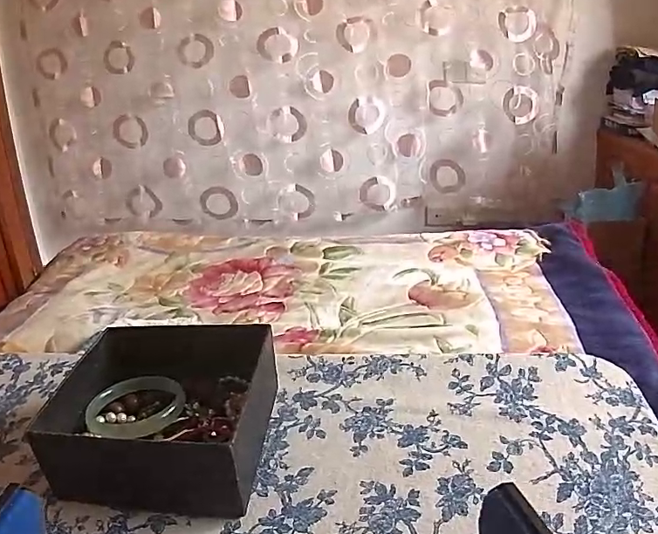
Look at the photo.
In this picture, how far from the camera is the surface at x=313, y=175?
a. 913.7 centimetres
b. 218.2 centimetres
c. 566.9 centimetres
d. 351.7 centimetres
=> b. 218.2 centimetres
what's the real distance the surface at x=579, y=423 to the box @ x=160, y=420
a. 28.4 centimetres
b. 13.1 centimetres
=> a. 28.4 centimetres
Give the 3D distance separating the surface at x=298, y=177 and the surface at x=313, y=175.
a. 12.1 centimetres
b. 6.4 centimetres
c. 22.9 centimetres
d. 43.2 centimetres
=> b. 6.4 centimetres
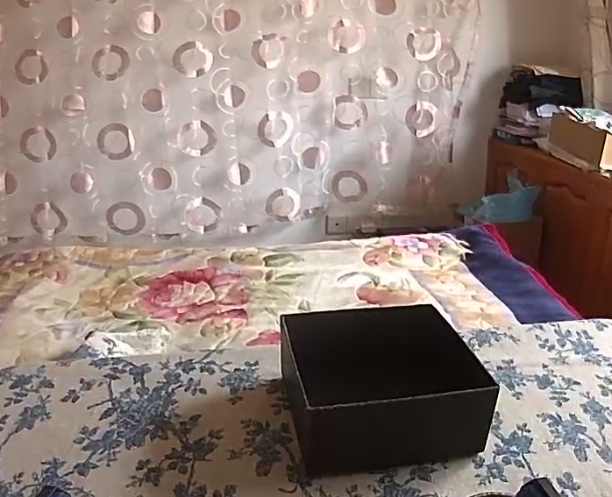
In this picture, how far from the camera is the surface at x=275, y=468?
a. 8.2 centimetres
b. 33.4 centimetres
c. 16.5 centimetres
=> b. 33.4 centimetres
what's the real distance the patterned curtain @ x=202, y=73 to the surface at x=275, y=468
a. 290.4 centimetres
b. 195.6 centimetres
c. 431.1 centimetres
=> b. 195.6 centimetres
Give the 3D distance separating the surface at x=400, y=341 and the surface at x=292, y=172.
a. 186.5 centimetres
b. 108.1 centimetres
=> a. 186.5 centimetres
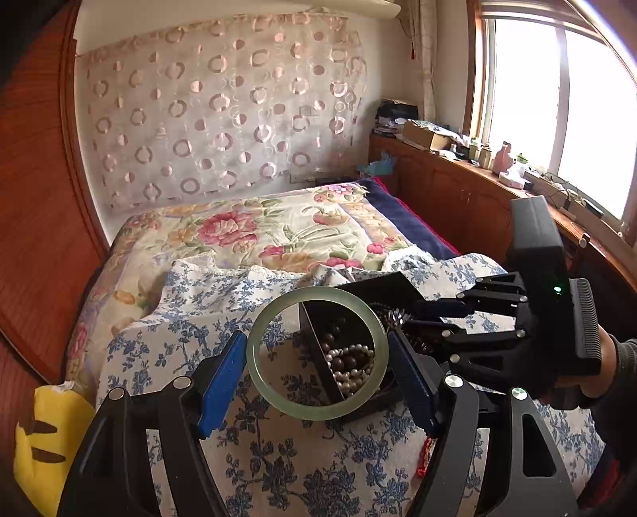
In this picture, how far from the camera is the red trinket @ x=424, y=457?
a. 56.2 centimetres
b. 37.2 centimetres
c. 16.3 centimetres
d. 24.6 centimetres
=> c. 16.3 centimetres
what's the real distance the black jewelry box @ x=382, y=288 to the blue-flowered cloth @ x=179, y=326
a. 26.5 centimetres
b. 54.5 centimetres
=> a. 26.5 centimetres
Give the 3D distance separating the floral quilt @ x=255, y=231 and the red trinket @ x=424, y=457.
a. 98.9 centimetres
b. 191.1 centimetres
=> a. 98.9 centimetres
